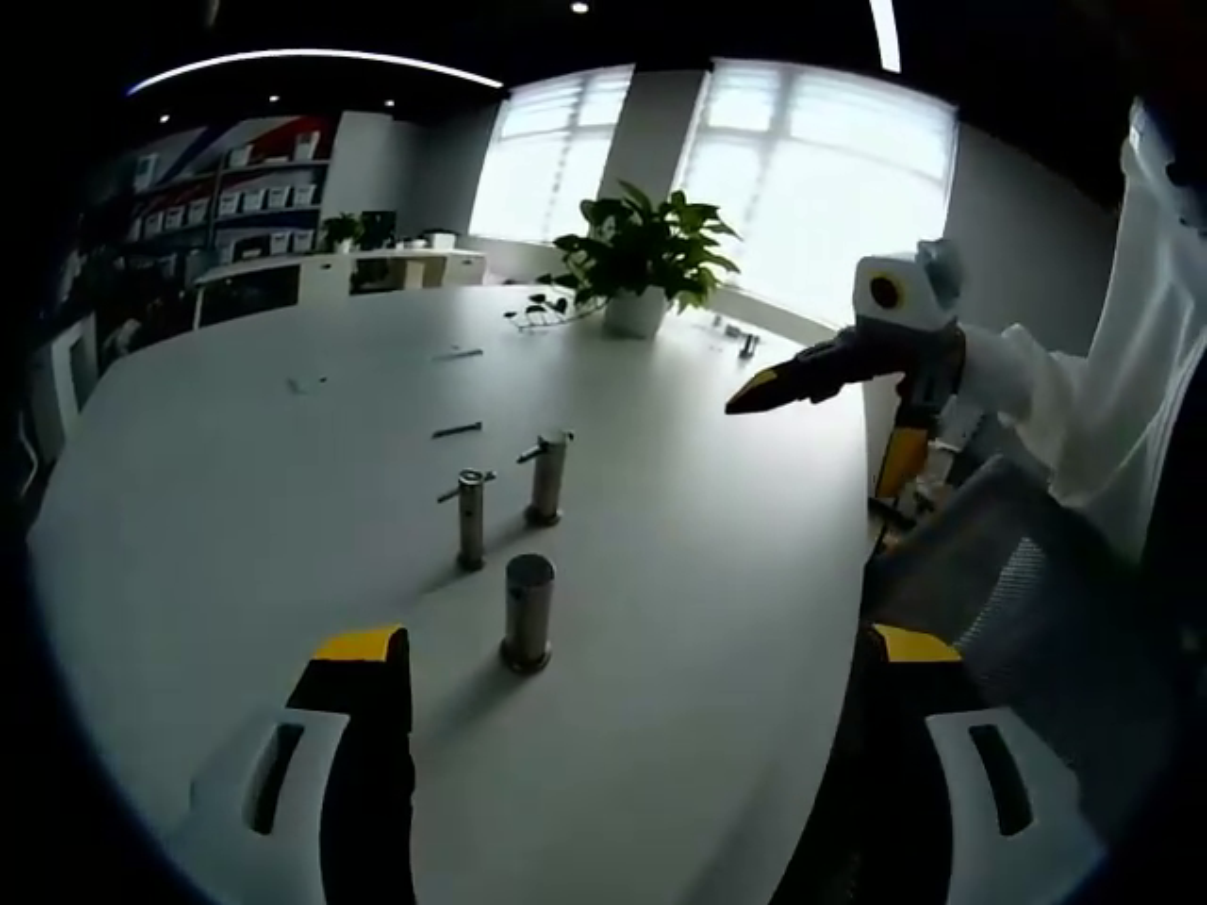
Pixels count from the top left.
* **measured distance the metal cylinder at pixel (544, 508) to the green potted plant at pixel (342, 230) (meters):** 3.415
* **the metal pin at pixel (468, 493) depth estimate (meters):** 0.194
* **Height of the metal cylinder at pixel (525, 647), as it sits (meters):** 0.065
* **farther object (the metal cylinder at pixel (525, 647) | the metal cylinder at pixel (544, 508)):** metal cylinder at pixel (544, 508)
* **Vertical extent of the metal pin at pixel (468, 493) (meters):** 0.064
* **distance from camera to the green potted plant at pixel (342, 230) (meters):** 2.141
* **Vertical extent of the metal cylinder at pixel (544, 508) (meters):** 0.065
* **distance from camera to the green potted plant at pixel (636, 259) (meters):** 0.762
